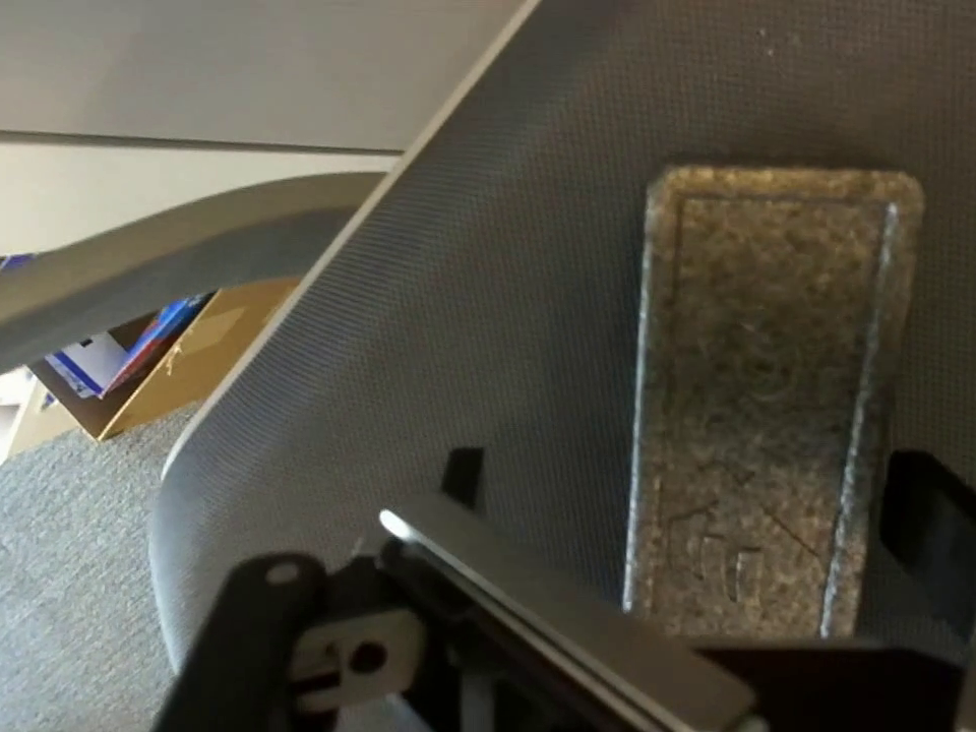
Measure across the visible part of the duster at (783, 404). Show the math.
Physical span ≈ 5.2 cm
Edges: (635, 395), (889, 412)
Apparent span = √((889 - 635)² + (412 - 395)²) = 255 px
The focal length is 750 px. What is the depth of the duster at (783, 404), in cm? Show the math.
Depth = focal length · physical span / apparent span = 750 · 5.2 / 255 = 15.3 cm
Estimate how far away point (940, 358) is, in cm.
16.4
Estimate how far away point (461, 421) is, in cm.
19.3
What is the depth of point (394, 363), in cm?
19.4
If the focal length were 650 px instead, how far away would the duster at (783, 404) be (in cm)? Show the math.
Depth = focal length · physical span / apparent span = 650 · 5.2 / 255 = 13.3 cm
